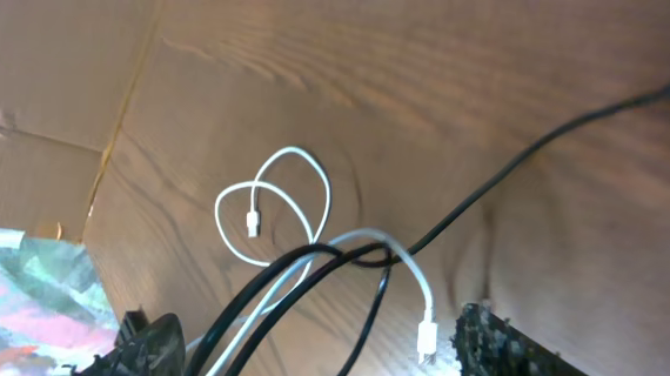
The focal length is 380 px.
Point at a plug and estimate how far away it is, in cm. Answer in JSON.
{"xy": [427, 327], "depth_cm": 26.6}
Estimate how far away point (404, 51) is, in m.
0.32
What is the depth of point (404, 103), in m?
0.31
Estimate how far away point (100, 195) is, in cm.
79.9
